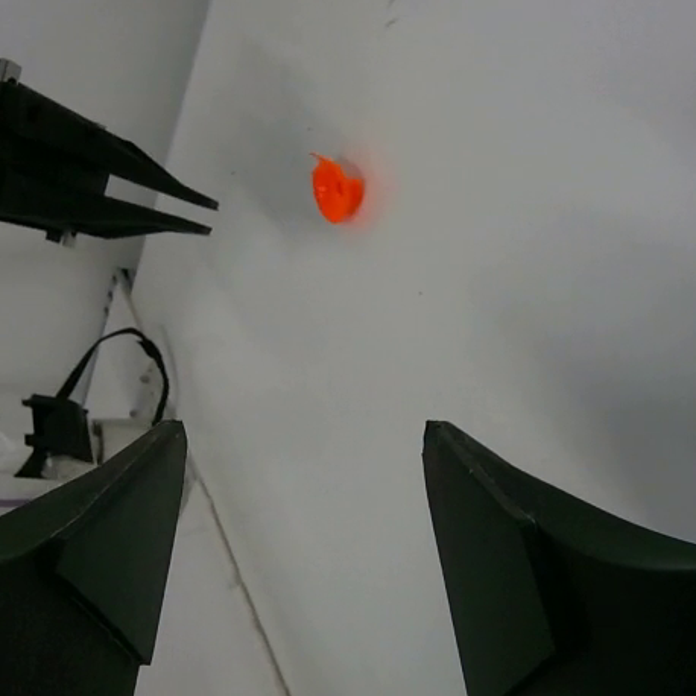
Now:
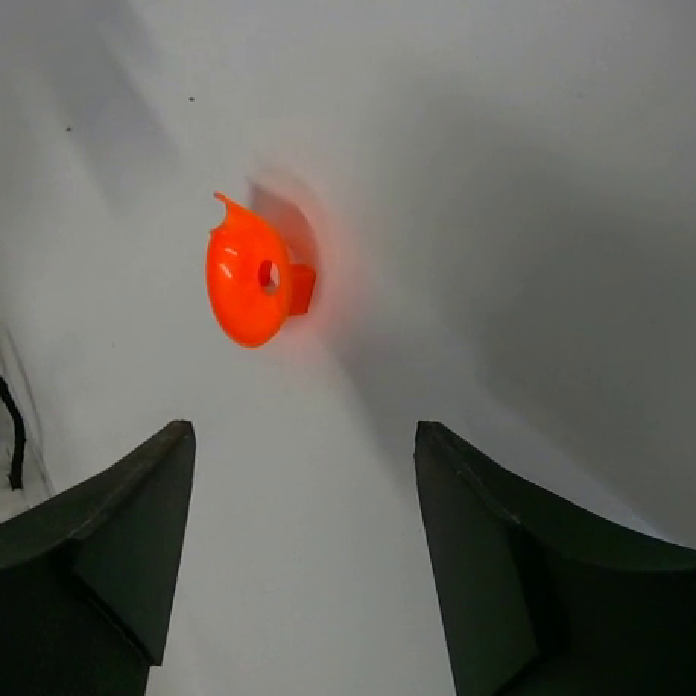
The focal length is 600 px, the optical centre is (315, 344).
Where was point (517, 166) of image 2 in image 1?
[438, 109]
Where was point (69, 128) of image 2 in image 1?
[232, 175]
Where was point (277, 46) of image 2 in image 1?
[350, 97]
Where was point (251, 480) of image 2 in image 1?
[326, 316]
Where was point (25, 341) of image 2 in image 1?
[174, 328]
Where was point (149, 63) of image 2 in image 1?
[286, 124]
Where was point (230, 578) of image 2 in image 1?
[308, 390]
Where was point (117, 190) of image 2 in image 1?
[260, 196]
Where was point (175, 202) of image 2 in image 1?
[294, 187]
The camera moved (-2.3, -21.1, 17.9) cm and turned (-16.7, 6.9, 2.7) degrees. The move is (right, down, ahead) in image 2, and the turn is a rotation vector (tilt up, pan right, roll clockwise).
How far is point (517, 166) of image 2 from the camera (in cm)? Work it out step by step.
In image 1: (438, 109)
Lens distortion: small
With the camera's turn undone = (438, 109) rotated by (16.7, -6.9, -2.7) degrees = (362, -124)
Parallax in y = -124 − 166 = -290 px
Pixels from centre = -124 − 344 = -468 px
Depth = (focal length × move down − pixels from centre × move ahead) ÷ parallax = (600 × (-21.1) − (-468) × 17.9) ÷ (-290) = (-12660 − (-8377.2)) ÷ (-290) = -4282.8 ÷ (-290) = 14.8 cm
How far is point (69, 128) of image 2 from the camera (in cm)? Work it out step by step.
In image 1: (232, 175)
Lens distortion: small
With the camera's turn undone = (232, 175) rotated by (16.7, -6.9, -2.7) degrees = (125, -39)
Parallax in y = -39 − 128 = -167 px
Pixels from centre = -39 − 344 = -383 px
Depth = (focal length × move down − pixels from centre × move ahead) ÷ parallax = (600 × (-21.1) − (-383) × 17.9) ÷ (-167) = (-12660 − (-6855.7)) ÷ (-167) = -5804.3 ÷ (-167) = 34.8 cm
